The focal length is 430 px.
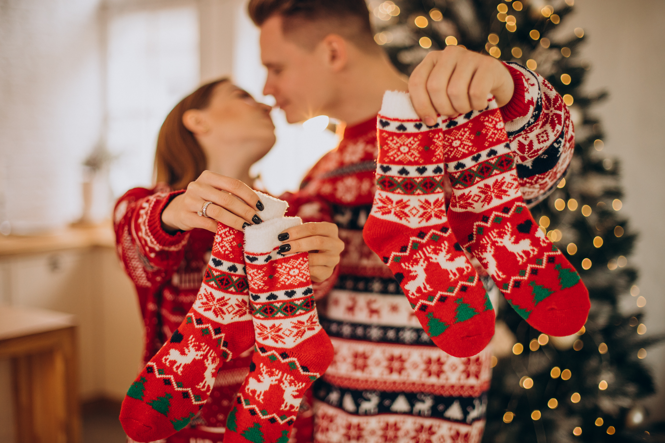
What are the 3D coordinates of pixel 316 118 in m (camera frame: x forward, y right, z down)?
(1.10, -0.04, -0.26)

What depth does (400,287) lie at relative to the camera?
29.6 inches

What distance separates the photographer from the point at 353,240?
938mm

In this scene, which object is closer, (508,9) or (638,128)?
(508,9)

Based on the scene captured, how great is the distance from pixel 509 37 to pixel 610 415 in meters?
1.66

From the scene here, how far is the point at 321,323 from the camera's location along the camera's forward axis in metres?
0.97

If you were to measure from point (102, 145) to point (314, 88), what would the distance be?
2.37m

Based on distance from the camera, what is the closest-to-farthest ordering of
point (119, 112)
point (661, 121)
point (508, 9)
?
point (508, 9) < point (661, 121) < point (119, 112)

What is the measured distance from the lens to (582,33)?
165 cm

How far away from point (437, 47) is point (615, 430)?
1.84 meters

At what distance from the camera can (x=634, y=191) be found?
97.1 inches

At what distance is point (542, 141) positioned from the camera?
2.21 feet

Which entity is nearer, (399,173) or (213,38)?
(399,173)

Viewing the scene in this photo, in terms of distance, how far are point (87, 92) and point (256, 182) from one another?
8.91 feet

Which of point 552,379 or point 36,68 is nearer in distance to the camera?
point 552,379

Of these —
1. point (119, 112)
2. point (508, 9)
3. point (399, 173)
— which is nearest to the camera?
point (399, 173)

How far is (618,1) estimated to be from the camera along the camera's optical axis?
2400 millimetres

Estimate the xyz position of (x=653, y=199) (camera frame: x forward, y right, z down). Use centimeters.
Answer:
(244, 183, -13)

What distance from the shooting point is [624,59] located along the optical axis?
242cm

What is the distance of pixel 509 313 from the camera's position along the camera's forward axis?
1750 millimetres

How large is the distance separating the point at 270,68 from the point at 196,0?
7.15ft

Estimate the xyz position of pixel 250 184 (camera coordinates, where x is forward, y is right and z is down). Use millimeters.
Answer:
(822, -158, -71)

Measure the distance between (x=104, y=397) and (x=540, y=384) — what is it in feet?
7.51
